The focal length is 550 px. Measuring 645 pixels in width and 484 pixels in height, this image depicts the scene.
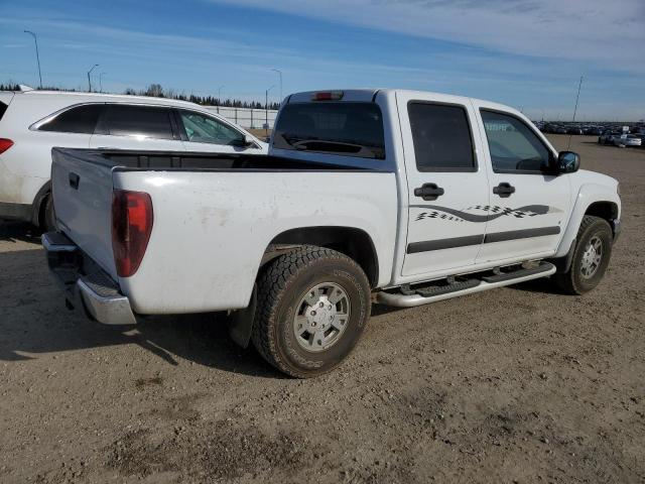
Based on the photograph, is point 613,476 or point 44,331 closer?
point 613,476

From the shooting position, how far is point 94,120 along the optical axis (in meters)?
6.92

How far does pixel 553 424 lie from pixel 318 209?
1906 mm

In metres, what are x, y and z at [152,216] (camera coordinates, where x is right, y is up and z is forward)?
(-0.88, 0.13, 2.85)

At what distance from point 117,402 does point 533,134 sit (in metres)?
4.04

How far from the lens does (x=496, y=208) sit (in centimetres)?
447

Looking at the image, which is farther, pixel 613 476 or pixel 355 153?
pixel 355 153

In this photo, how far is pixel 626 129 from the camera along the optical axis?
75375mm

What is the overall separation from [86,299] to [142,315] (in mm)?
315

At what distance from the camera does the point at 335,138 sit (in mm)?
4488

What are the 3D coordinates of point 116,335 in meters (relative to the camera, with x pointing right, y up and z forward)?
(-1.59, -0.72, 4.22)

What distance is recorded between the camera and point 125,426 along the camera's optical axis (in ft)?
10.0

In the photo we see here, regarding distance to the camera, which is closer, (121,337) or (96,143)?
(121,337)

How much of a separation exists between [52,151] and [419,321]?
10.8 feet

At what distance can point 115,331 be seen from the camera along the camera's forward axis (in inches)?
169

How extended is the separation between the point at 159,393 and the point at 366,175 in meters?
1.91

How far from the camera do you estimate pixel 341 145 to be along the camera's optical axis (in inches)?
174

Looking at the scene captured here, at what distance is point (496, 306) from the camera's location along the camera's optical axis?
5.30 meters

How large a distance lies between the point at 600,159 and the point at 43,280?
31.3 m

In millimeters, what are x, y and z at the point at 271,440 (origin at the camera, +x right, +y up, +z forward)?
(-277, -1077, 2977)

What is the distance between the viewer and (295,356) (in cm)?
352

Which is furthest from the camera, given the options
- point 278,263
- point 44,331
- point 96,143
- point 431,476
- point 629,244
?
point 629,244

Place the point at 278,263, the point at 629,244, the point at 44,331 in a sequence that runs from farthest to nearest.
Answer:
the point at 629,244
the point at 44,331
the point at 278,263
